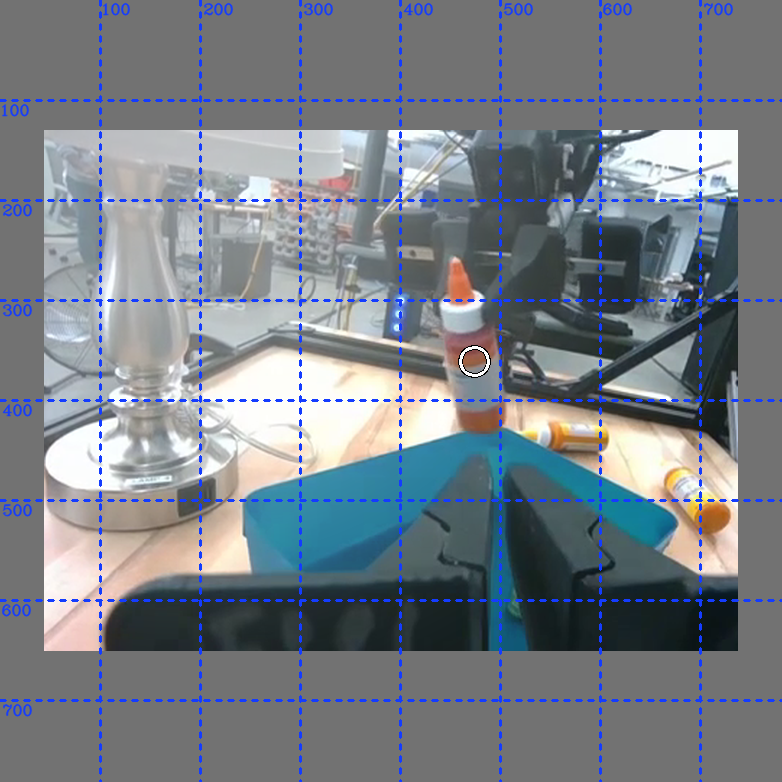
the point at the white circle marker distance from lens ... 256 millimetres
